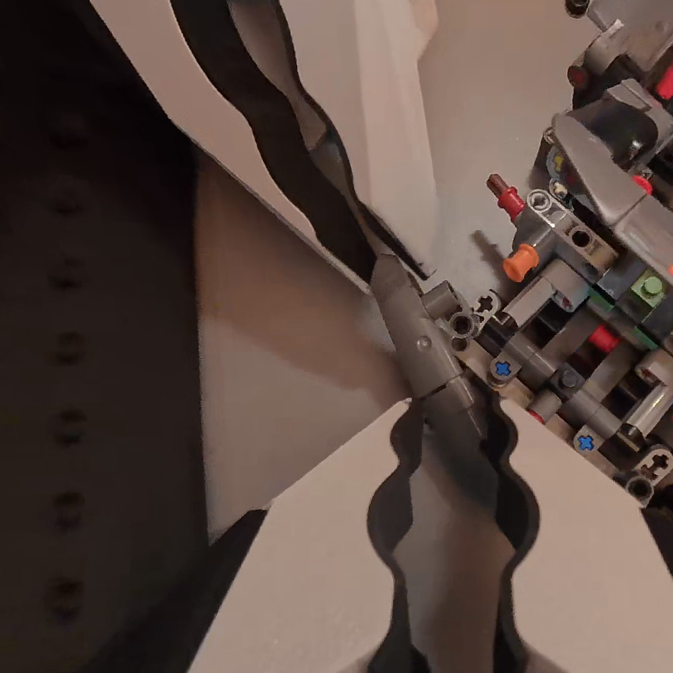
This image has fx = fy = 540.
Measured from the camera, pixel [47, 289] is 17.3cm away.
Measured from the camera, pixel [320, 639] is 6.6cm away.
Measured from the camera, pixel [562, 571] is 7.1cm away.
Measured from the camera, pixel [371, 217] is 14.1cm away.
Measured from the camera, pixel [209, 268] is 19.4cm away.
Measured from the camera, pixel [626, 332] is 15.2cm away.
